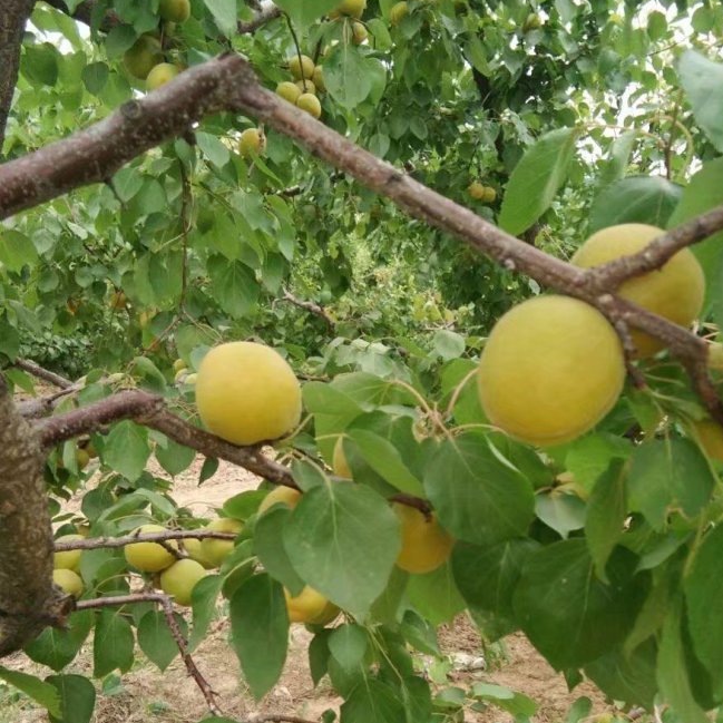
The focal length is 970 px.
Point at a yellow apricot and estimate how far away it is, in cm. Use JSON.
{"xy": [550, 370], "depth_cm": 32.5}
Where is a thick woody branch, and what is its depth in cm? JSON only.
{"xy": [162, 422], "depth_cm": 41.4}
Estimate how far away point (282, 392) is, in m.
0.42
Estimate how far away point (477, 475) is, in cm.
38.6
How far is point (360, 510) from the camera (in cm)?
38.2
